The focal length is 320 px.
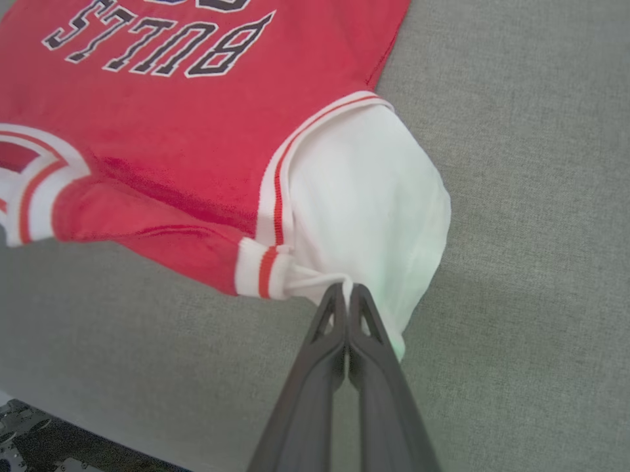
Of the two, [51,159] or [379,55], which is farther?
[379,55]

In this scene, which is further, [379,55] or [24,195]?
[379,55]

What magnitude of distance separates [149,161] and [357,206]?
0.387ft

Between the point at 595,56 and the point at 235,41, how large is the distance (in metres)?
0.245

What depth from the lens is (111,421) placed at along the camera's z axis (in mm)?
218

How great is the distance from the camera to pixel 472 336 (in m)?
0.182

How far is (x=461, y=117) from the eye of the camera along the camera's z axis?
204 millimetres

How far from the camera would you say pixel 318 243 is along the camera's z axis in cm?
13.0

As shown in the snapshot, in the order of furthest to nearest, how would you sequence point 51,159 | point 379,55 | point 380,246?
point 379,55, point 51,159, point 380,246

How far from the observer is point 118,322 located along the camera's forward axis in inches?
8.77

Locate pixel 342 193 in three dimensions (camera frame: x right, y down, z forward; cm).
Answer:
(1.2, -1.8, 13.8)

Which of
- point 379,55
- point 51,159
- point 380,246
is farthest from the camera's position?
point 379,55

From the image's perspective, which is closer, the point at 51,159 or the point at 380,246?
the point at 380,246

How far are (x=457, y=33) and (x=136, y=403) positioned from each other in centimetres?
32.8

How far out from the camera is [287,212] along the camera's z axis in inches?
5.47

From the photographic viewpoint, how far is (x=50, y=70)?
0.224 meters

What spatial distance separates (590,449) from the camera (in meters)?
0.161

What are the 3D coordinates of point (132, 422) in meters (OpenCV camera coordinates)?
(-0.117, 0.120, 0.216)

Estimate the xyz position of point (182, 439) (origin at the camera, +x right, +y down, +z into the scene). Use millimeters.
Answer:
(-83, 128, 209)

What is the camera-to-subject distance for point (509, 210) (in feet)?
0.620

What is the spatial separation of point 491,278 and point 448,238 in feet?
0.113

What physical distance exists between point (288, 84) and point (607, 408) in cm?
25.9

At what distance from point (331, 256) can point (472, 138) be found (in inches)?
5.39
